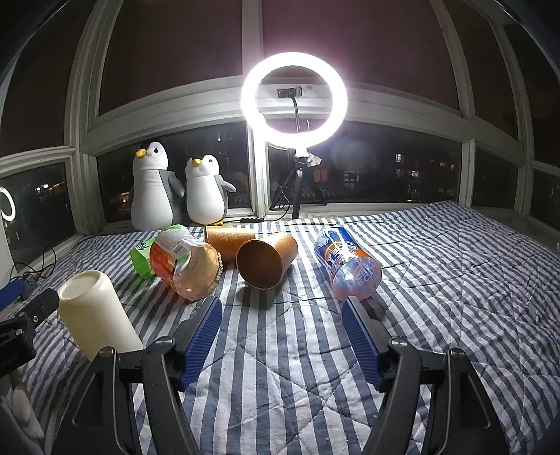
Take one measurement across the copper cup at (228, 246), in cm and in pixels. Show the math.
Real size: about 5.7 cm
Edges: (228, 261), (230, 227)
Size in the image = sqrt((230 - 228)^2 + (261 - 227)^2) = 34 px
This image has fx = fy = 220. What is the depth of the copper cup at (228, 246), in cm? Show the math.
Distance = focal length * real size / size in the image = 220 * 5.7 / 34 = 36.9 cm
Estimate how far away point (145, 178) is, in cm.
51.8
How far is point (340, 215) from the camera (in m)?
0.651
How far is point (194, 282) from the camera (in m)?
0.265
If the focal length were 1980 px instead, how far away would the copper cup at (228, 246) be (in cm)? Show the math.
Distance = focal length * real size / size in the image = 1980 * 5.7 / 34 = 331.9 cm
